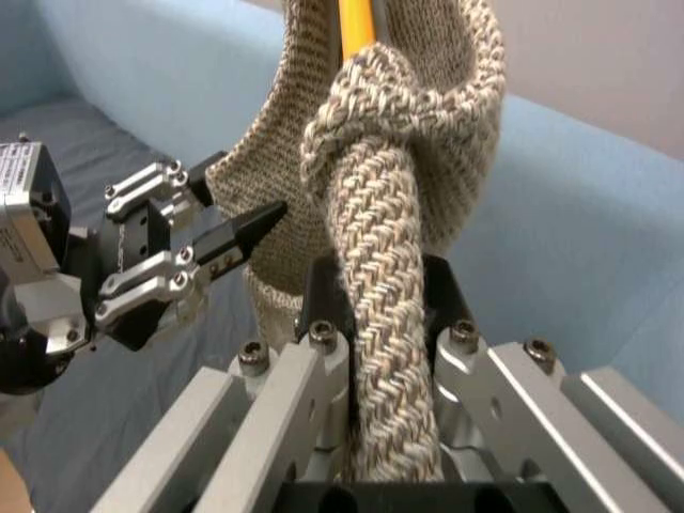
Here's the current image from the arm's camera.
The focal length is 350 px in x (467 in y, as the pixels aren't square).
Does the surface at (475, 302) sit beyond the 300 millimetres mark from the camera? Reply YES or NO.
YES
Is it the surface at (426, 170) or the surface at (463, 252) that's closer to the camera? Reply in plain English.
The surface at (426, 170), by the look of it.
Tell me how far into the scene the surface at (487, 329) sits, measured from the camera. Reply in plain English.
The surface at (487, 329) sits about 665 millimetres away.
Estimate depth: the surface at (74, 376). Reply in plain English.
Roughly 598 millimetres.
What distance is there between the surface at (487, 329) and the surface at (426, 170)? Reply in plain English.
614 millimetres
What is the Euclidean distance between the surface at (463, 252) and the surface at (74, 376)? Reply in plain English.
My estimate is 703 millimetres.
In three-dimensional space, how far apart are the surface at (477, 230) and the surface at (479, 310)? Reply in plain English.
Best guess: 131 millimetres.
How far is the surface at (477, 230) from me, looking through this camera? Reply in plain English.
592 millimetres from the camera.
